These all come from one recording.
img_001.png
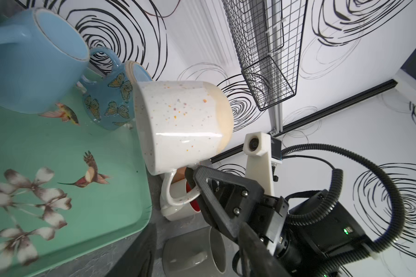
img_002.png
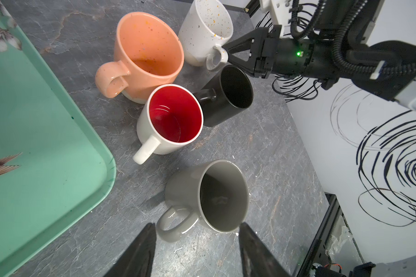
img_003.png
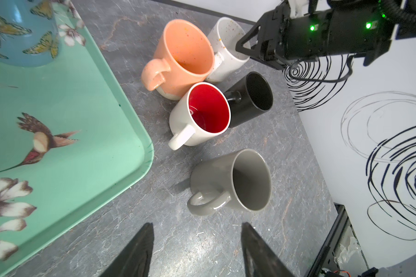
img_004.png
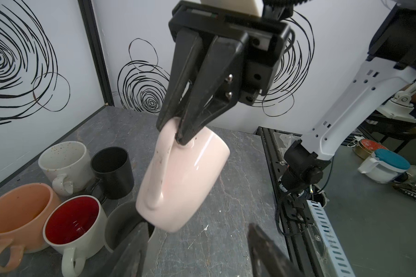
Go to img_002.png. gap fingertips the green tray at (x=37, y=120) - 9.4 in
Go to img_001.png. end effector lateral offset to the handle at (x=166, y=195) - 1.2 in to the left
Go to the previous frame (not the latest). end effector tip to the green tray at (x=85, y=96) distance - 9.4 in
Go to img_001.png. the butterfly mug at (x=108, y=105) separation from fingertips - 10.5 in
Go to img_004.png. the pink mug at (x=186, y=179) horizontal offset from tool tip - 0.4 in to the left
